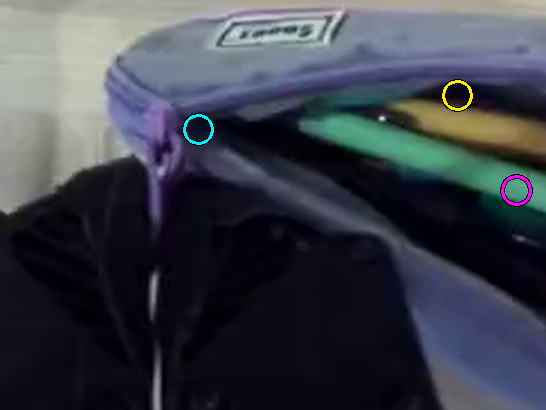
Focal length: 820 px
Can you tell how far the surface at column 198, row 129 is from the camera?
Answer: approximately 21 centimeters
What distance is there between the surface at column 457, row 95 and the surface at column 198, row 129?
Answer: approximately 8 centimeters
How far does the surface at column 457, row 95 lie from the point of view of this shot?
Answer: approximately 24 centimeters
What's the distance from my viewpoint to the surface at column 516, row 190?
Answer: approximately 24 centimeters
